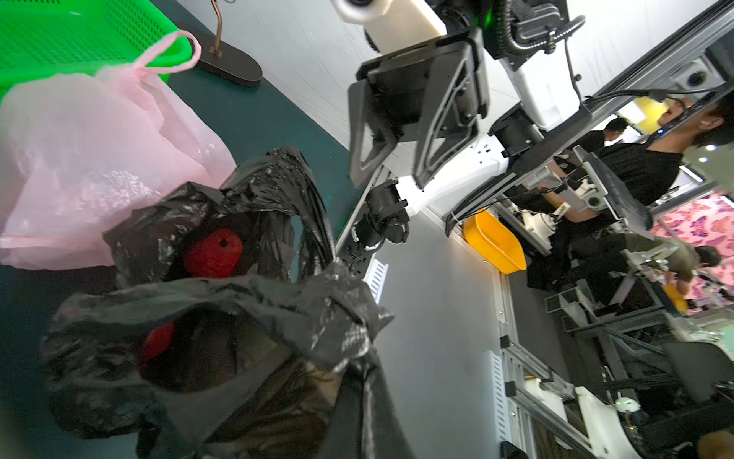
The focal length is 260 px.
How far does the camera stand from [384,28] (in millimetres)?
173

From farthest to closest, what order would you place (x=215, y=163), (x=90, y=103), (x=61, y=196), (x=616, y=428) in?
1. (x=616, y=428)
2. (x=215, y=163)
3. (x=90, y=103)
4. (x=61, y=196)

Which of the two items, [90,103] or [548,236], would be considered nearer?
[90,103]

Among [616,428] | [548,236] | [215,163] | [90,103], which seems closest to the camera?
[90,103]

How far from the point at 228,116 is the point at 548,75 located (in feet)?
1.838

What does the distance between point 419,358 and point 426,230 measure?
34.5 centimetres

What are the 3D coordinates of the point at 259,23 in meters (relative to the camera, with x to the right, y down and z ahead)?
(-0.275, -0.493, 0.679)

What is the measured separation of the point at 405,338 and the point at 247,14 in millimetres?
840

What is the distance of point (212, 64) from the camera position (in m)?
0.573

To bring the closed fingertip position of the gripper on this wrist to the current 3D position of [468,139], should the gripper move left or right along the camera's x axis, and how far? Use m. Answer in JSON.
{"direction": "right", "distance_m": 0.077}

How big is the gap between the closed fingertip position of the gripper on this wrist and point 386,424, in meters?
0.033

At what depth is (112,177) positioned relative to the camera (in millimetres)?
252

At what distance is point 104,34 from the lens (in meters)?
0.462

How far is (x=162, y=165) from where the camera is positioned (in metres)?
0.293

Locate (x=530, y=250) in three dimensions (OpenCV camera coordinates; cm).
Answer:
(80.9, 12.5, 124.1)

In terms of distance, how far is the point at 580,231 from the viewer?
1.276 metres

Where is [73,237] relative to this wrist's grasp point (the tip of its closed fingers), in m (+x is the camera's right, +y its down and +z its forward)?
(-0.269, -0.038, 0.141)

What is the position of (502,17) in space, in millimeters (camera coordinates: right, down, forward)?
(128, -178, 237)

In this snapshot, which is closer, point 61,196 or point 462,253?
point 61,196

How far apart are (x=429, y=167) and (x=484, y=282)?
730mm

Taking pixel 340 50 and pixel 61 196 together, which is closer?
pixel 61 196

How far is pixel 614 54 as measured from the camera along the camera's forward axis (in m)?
0.505

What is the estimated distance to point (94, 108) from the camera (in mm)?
262

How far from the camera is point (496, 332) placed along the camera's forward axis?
2.260 ft

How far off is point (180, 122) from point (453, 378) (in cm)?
63.7

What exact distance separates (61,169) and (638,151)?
1735mm

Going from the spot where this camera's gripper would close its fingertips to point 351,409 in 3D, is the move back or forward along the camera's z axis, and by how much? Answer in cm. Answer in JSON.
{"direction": "back", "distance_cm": 2.7}
